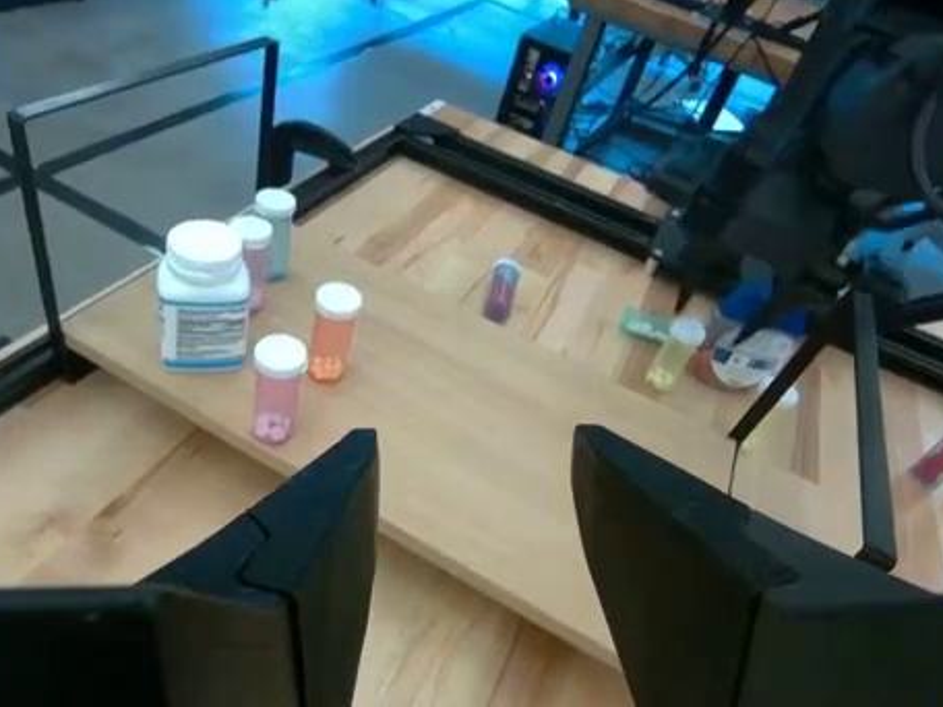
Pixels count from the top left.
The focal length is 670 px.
Looking at the image, does the white cap at (280, 352) sit to the right of the end effector? Answer yes or no. no
left or right of the jaws: the vial at (336, 294) Going by the photo, left.
Would the gripper still be short of the vial at (336, 294) after advancing 20 centimetres in the direction it points? Answer yes or no. yes
What is the projected distance from the fingertips to the white cap at (280, 352) along the approach direction, in centimetres? The white cap at (280, 352) is 21.9 centimetres ahead.
